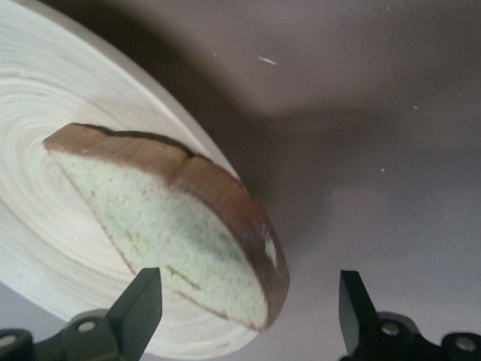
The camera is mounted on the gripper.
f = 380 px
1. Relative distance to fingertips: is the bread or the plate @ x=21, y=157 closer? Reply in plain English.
Closer one's the bread.
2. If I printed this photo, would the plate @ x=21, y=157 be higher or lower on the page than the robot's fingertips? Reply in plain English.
In the photo, the plate @ x=21, y=157 appears higher than the robot's fingertips.
